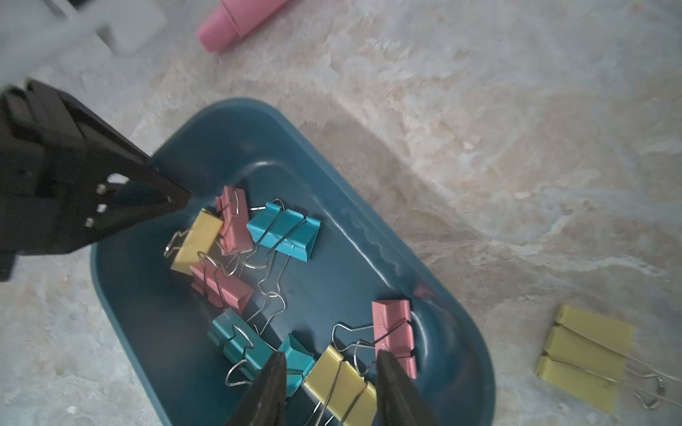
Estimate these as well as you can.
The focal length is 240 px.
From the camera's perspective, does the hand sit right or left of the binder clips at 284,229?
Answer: right
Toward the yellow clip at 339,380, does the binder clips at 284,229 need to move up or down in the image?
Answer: down
